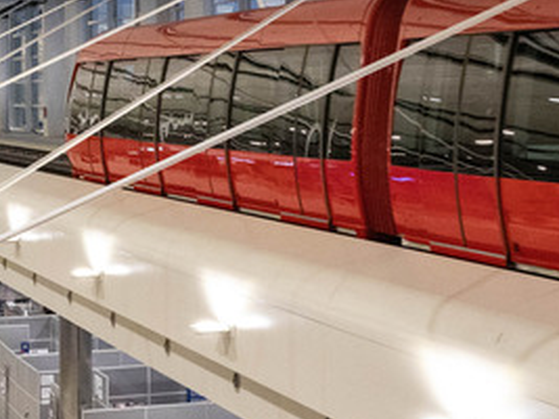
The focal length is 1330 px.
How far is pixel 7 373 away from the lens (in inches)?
993

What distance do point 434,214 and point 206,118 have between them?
18.3 feet

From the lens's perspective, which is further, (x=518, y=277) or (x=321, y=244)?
(x=321, y=244)

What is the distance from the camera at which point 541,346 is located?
25.8ft

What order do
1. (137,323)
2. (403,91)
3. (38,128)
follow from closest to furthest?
1. (403,91)
2. (137,323)
3. (38,128)

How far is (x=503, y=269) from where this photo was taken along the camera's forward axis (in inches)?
412

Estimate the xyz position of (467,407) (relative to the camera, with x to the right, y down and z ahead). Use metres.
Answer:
(1.17, 1.23, 8.37)

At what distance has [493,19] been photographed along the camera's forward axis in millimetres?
10397

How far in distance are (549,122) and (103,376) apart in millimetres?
14619

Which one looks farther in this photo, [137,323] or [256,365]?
[137,323]

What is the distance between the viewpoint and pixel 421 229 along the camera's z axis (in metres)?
11.8

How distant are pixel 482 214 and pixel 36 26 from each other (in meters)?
36.8

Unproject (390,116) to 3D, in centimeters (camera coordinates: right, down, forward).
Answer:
(101, -85, 1213)

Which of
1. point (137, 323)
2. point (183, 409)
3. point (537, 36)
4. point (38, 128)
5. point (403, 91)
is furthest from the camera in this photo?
point (38, 128)

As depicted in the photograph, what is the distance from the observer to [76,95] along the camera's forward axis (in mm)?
23139

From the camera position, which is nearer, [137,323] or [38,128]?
[137,323]

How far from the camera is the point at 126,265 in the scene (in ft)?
46.9

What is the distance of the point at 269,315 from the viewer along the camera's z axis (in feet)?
35.4

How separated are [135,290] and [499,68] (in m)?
5.20

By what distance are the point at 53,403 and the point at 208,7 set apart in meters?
11.7

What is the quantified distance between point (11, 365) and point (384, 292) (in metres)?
16.2

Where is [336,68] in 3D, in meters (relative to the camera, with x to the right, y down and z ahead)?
(0.56, -1.40, 13.13)

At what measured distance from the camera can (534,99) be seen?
9913 millimetres
